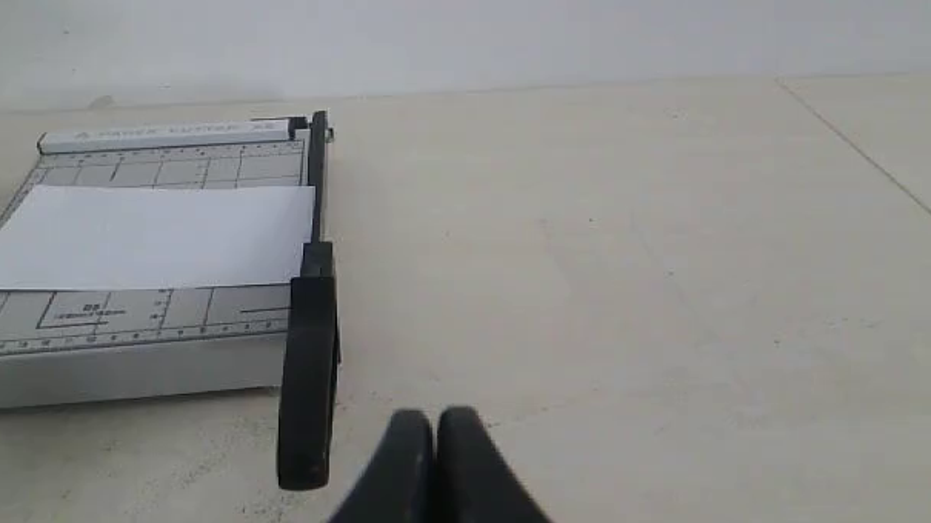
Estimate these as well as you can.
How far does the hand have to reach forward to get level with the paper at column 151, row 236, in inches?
Roughly 12.0 in ahead of the tips.

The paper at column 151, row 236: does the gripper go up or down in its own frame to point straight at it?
Move the gripper down.

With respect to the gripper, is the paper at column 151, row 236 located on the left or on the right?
That's left.

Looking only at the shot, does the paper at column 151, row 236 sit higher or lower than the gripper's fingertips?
In the shot, the paper at column 151, row 236 appears higher than the gripper's fingertips.

